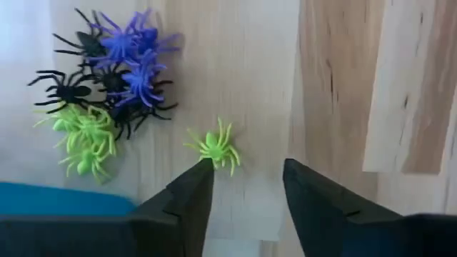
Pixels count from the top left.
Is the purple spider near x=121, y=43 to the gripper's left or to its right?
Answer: left
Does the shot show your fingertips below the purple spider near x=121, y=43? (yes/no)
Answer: yes
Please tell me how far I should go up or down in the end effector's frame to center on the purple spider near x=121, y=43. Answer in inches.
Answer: up by 2.2 in
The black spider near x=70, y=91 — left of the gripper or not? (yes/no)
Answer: yes
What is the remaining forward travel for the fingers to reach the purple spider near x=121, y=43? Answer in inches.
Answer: 1.1 in
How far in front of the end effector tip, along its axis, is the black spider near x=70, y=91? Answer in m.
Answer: 0.027 m
